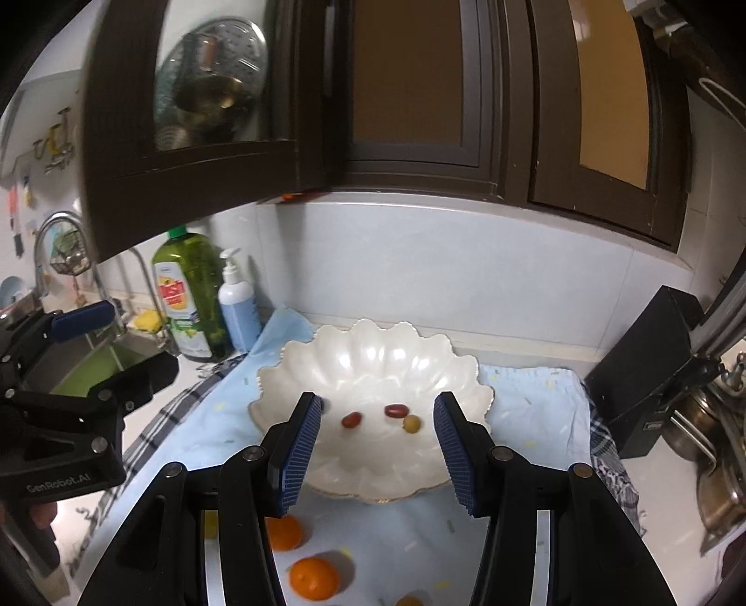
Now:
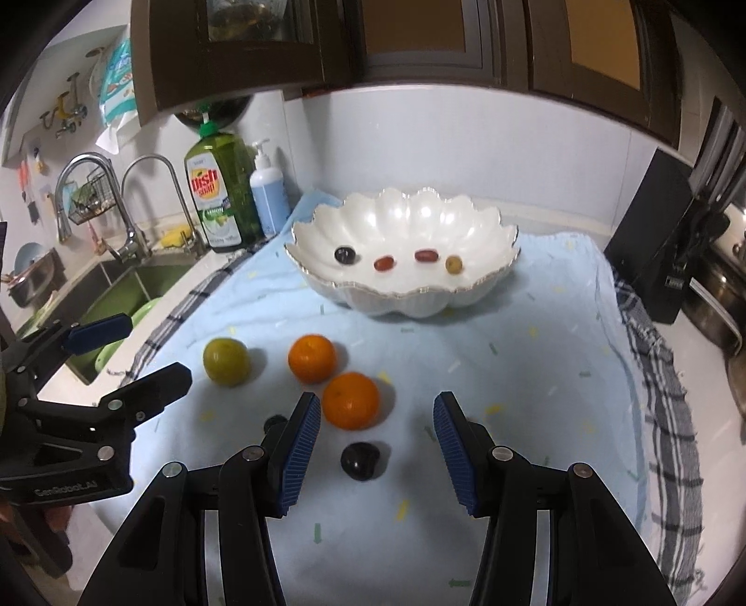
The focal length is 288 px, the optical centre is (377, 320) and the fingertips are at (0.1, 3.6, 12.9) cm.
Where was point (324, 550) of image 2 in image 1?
out of view
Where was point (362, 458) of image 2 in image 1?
out of view
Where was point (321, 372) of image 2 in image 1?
[287, 543]
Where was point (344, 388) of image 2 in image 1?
[307, 573]
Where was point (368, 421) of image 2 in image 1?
[329, 596]
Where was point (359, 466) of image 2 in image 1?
out of view
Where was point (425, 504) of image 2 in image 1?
out of view
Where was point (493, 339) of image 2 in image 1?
[451, 516]
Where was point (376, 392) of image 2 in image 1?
[336, 575]
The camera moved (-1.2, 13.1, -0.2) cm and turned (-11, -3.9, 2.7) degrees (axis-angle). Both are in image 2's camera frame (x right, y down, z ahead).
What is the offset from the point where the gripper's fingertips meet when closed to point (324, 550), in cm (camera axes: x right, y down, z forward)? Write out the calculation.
In image 1: out of view, so can't triangulate
Estimated depth ~ 14.5 cm
Right of the camera ~ -3.5 cm
Down from the camera ~ 15.4 cm
Offset = (right, down, depth) - fingertips = (-3.5, 15.4, 14.5) - (0.1, 3.6, 12.9) = (-3.6, 11.8, 1.6) cm
If I closed now, would that point be between the fingertips? no
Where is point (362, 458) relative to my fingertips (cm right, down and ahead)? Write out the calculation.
In image 1: out of view, so can't triangulate
Estimated depth ~ 18.1 cm
Right of the camera ~ -1.0 cm
Down from the camera ~ 9.4 cm
Offset = (right, down, depth) - fingertips = (-1.0, 9.4, 18.1) - (0.1, 3.6, 12.9) = (-1.1, 5.8, 5.2) cm
If I closed now, would that point be between the fingertips? no
